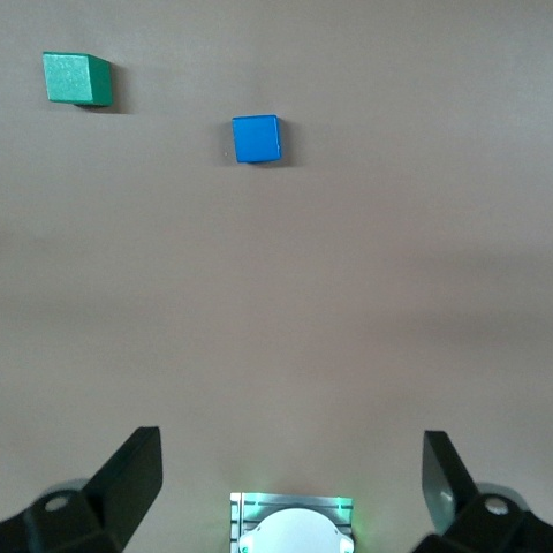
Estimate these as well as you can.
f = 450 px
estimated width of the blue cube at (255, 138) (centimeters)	5.3
